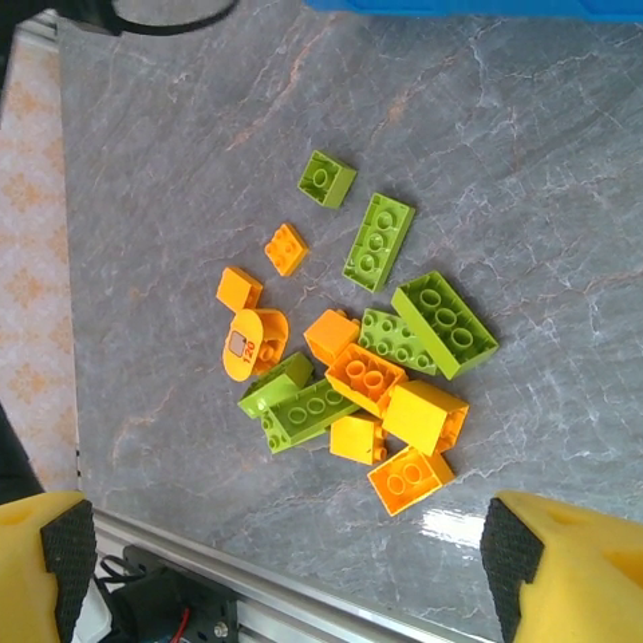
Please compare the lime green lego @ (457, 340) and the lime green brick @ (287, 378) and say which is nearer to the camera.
The lime green lego.
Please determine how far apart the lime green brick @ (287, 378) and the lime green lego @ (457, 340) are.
0.134m.
